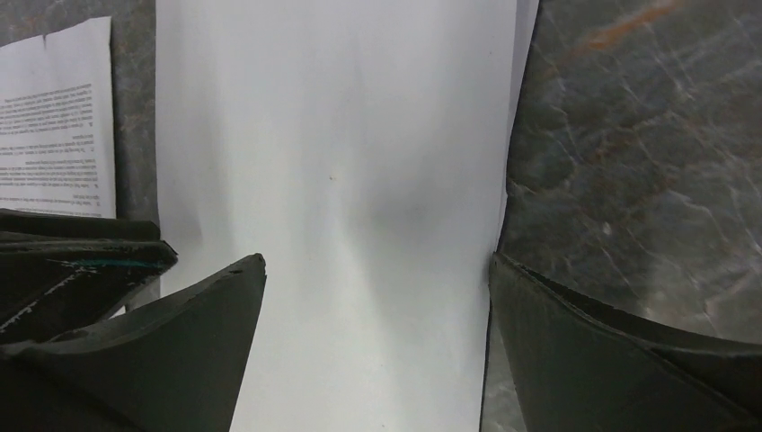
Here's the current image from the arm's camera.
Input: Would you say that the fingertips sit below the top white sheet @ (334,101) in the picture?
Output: yes
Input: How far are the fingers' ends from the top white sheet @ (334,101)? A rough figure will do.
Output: about 8 cm
